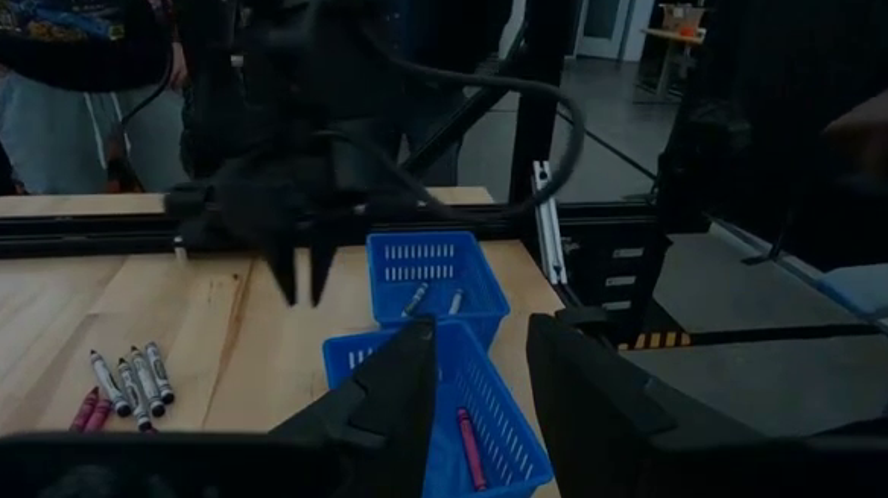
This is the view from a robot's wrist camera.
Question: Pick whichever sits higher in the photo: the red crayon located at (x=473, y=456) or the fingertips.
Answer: the fingertips

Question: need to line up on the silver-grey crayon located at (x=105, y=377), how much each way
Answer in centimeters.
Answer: left 27.7 cm, then down 16.9 cm

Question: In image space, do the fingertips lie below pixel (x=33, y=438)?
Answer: no

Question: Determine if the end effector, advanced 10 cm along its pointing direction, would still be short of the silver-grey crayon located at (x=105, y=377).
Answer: yes

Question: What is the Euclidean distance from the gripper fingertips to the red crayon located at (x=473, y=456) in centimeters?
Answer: 26.0 cm

